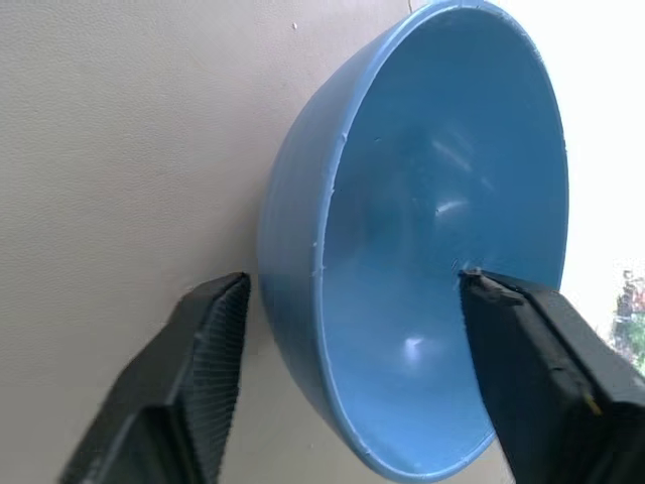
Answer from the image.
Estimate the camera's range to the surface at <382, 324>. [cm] The depth is 16cm.
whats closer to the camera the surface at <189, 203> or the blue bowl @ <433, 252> I'd say the surface at <189, 203>.
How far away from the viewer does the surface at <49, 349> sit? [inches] The camera is 4in from the surface at <49, 349>.
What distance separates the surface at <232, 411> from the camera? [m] Looks like 0.08m.
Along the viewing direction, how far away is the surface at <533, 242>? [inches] The camera is 6in from the surface at <533, 242>.
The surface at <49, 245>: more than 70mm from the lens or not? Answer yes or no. Yes
